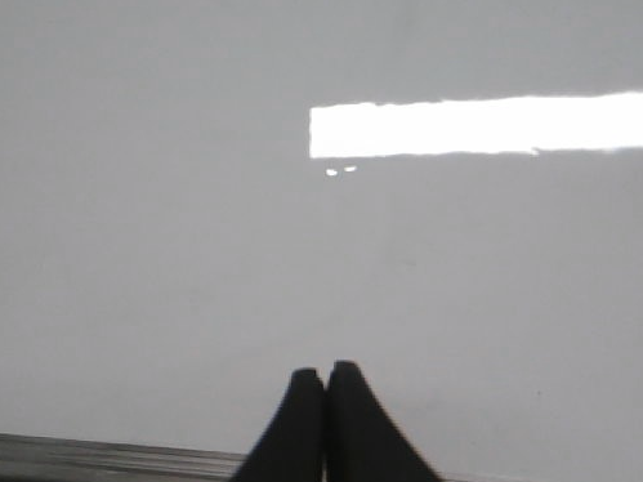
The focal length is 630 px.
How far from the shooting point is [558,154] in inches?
11.21

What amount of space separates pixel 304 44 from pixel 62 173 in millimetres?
141

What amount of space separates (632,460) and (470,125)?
0.156 m

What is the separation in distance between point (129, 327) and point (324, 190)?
11.2 centimetres

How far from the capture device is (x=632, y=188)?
27.5 centimetres

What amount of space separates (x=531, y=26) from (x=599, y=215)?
0.320ft

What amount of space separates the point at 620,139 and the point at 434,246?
0.095 metres

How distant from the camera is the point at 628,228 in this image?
0.272 metres

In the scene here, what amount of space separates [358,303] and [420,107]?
99 mm

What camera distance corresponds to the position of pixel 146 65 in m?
0.335

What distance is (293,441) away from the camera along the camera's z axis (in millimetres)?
87

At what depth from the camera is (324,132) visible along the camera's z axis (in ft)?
1.008

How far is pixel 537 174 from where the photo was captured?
284 millimetres

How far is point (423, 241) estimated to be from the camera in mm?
285

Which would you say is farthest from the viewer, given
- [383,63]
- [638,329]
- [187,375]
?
[383,63]

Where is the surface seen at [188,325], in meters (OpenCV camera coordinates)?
(-0.061, 0.039, 0.293)

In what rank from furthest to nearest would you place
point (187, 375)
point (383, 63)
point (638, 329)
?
point (383, 63) → point (187, 375) → point (638, 329)

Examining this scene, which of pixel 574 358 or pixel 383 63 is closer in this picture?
pixel 574 358

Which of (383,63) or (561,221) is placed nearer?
(561,221)

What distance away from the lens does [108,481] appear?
10.80 inches

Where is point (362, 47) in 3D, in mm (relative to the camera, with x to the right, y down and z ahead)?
(21, -97, 315)

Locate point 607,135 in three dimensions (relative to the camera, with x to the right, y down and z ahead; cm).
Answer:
(12.8, -4.7, 28.3)
